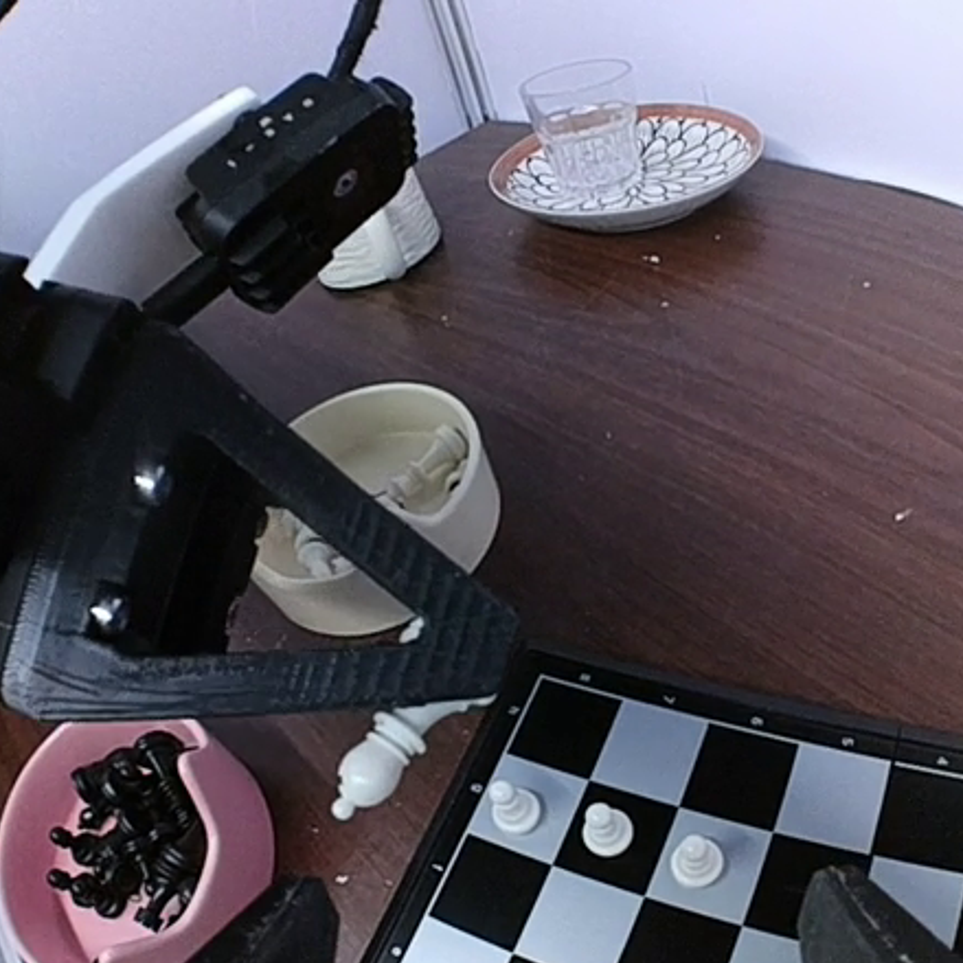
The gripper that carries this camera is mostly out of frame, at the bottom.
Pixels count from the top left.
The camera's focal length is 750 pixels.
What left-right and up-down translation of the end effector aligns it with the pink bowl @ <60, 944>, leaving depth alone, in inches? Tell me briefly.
8.1 in left and 6.3 in down, roughly.
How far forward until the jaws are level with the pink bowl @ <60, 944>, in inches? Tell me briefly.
About 2.8 in along the axis.
